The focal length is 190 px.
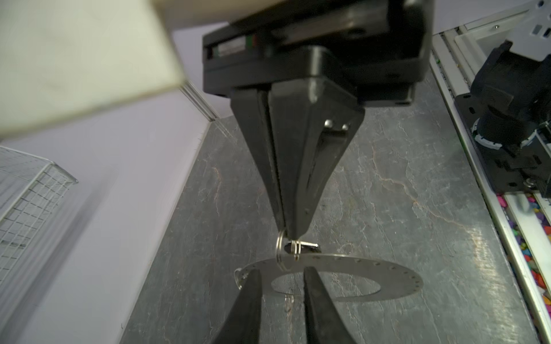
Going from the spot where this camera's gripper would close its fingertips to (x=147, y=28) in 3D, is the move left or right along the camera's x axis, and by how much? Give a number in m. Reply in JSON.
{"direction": "left", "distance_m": 0.020}

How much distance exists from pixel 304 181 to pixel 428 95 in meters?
0.48

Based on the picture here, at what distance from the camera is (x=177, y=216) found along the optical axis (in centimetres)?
57.2

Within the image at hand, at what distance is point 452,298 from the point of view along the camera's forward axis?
0.25 metres

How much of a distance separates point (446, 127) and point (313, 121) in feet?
1.41

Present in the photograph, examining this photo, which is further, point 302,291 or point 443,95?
point 443,95

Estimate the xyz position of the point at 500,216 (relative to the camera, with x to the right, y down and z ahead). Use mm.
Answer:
(316, 63, 275)

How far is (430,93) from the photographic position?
0.42 meters

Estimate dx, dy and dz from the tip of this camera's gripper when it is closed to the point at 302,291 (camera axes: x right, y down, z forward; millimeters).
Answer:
(41, 145, 239)

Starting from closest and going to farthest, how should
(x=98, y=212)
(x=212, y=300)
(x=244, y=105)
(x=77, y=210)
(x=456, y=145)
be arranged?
(x=244, y=105) < (x=456, y=145) < (x=212, y=300) < (x=77, y=210) < (x=98, y=212)

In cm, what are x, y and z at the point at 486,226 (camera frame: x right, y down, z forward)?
(29.6, 7.6, 27.4)

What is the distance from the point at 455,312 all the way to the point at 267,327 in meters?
0.27

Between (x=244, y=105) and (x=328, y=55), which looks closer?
(x=328, y=55)

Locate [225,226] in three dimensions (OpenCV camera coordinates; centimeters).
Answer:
(-13.0, 13.2, 47.6)

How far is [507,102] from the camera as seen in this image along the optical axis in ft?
0.80

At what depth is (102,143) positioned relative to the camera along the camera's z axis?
19.13 inches

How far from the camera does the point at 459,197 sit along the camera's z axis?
0.30 m

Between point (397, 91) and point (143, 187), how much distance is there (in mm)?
653

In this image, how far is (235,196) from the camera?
51.0cm

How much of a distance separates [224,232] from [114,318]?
33.0 cm

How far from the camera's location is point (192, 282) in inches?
17.19

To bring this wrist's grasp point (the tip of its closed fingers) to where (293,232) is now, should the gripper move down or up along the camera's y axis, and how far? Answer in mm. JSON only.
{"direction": "up", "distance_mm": 18}

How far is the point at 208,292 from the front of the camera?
406 mm

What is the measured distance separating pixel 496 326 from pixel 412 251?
0.336 ft

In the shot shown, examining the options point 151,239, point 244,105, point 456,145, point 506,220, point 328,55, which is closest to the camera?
point 328,55

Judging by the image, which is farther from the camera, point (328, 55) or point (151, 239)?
point (151, 239)

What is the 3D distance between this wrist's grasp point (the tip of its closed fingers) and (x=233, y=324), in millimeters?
35
